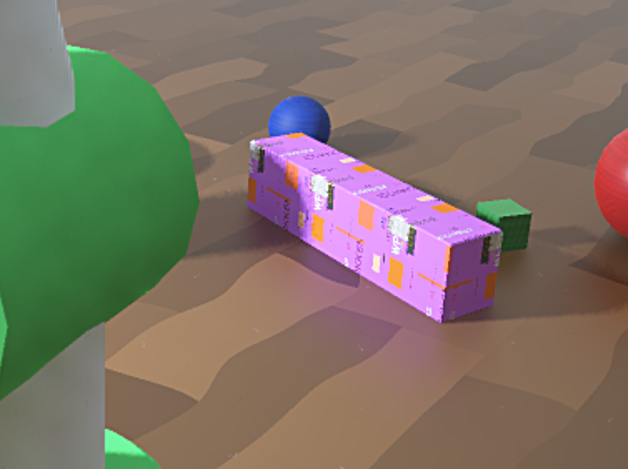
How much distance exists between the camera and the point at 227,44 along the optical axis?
1094mm

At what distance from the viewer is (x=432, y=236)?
56.7 centimetres

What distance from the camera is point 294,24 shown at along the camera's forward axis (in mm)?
1198

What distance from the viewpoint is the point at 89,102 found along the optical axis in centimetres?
31.6

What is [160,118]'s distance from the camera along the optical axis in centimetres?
33.6

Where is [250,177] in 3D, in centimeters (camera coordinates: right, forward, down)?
(-4.0, 69.3, -3.6)

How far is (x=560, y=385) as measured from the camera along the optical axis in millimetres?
527

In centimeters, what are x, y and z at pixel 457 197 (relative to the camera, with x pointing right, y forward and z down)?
(9.8, 74.6, -2.6)

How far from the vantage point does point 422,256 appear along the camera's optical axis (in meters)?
0.58

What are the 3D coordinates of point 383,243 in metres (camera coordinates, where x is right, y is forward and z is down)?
(0.038, 0.599, 0.005)

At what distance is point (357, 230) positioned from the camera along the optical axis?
0.62 metres

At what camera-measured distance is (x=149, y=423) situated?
1.555ft
